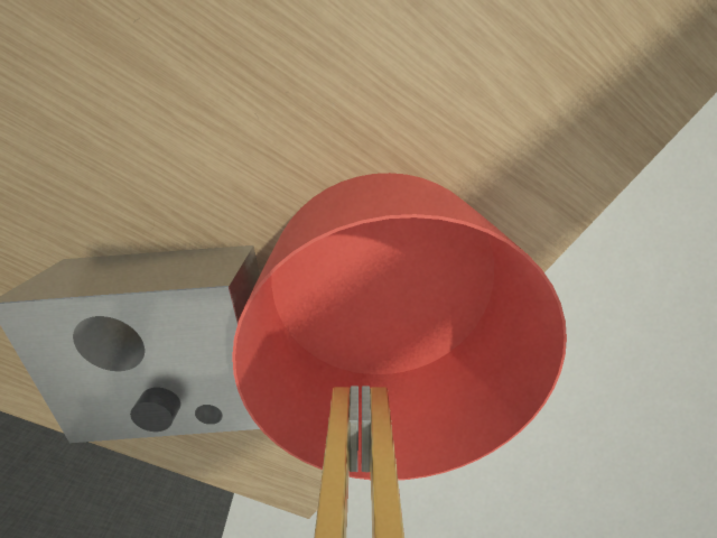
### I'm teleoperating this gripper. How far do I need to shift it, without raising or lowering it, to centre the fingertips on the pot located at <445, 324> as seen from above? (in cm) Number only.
4

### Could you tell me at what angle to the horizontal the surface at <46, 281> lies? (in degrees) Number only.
90

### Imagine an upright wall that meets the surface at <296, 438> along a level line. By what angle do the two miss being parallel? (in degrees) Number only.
0

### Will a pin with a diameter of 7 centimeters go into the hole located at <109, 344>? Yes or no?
No

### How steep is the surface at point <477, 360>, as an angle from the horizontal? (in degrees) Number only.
89

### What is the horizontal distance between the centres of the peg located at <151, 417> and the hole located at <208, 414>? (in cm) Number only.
3

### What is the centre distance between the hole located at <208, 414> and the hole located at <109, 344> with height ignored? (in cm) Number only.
7

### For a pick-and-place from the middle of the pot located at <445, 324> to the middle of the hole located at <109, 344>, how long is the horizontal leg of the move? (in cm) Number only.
16

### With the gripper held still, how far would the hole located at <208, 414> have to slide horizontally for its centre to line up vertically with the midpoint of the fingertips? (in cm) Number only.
13

